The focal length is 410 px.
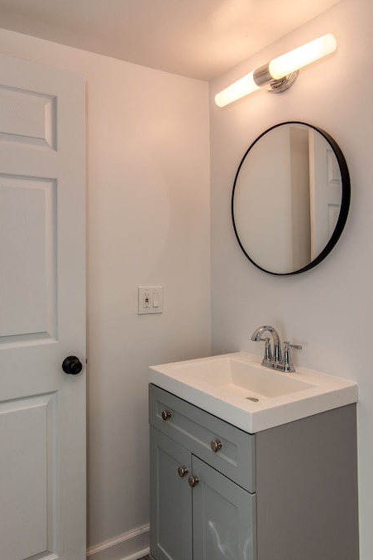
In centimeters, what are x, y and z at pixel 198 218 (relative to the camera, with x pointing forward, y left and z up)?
(206, -6, 31)

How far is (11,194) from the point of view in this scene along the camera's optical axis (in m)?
1.43

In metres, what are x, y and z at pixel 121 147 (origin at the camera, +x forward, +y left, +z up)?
(1.82, 0.29, 0.58)

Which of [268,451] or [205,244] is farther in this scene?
[205,244]

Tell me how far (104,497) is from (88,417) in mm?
363

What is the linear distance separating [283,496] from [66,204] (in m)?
1.21

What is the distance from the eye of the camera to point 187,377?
1.49m

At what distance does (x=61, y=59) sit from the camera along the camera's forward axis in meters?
1.69

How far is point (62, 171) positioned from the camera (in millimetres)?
1529

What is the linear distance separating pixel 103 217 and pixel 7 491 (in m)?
1.09

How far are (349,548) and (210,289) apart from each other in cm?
121

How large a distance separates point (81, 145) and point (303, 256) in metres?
0.93

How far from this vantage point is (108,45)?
172 centimetres

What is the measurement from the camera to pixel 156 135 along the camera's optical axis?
192 cm

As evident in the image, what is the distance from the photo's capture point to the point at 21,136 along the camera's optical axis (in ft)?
4.77

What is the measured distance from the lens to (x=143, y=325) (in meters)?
1.89

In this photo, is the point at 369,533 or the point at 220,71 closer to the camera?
the point at 369,533

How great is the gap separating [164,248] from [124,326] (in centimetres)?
41

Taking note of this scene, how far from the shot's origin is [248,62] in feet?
6.04

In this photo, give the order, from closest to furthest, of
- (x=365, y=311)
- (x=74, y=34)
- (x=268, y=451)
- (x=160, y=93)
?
1. (x=268, y=451)
2. (x=365, y=311)
3. (x=74, y=34)
4. (x=160, y=93)

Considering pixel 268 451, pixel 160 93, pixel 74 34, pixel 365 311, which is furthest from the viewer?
pixel 160 93

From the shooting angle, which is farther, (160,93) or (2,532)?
(160,93)

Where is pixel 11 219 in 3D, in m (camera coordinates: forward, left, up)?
(1.43, 0.60, 0.21)
